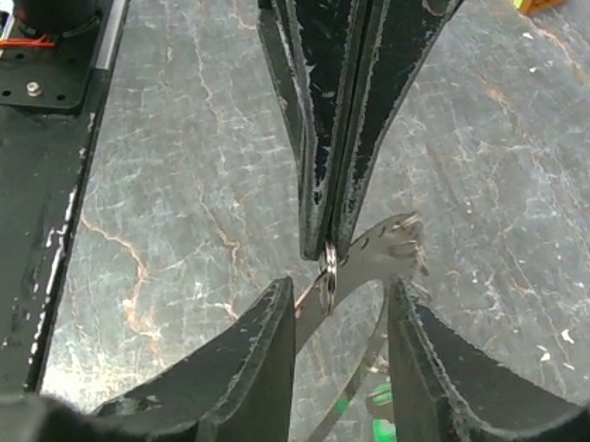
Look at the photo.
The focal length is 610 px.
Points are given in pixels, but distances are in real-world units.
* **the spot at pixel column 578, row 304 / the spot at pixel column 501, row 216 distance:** 8.8cm.
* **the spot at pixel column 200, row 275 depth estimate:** 42.9cm.
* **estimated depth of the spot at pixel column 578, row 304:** 43.5cm.
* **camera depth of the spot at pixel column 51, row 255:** 42.9cm.
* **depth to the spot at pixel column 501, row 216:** 47.1cm.
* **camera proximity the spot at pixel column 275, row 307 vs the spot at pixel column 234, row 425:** The spot at pixel column 234, row 425.
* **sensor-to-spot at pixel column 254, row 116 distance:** 50.5cm.
